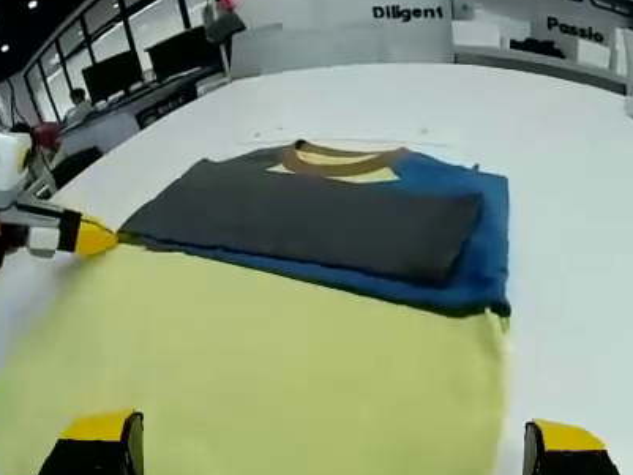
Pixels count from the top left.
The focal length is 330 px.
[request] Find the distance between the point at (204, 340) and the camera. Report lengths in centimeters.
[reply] 18.2
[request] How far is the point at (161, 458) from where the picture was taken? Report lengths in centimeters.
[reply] 12.4
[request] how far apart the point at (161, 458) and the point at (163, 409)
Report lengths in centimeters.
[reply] 2.9
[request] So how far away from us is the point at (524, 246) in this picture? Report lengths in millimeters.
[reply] 194
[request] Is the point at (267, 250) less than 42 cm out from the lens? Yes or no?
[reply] yes
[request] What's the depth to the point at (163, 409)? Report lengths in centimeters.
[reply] 14.7
